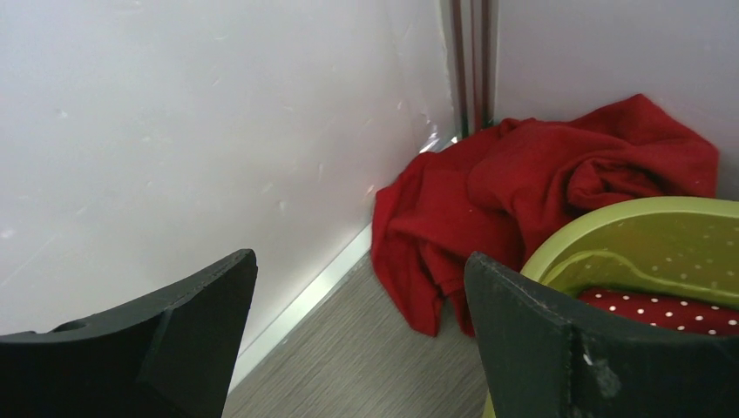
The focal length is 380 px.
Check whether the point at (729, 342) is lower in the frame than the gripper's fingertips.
yes
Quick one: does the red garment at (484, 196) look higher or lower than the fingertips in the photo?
higher
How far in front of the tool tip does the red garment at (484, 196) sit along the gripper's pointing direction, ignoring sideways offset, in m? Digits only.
0.115
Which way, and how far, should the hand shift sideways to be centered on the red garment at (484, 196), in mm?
95 right
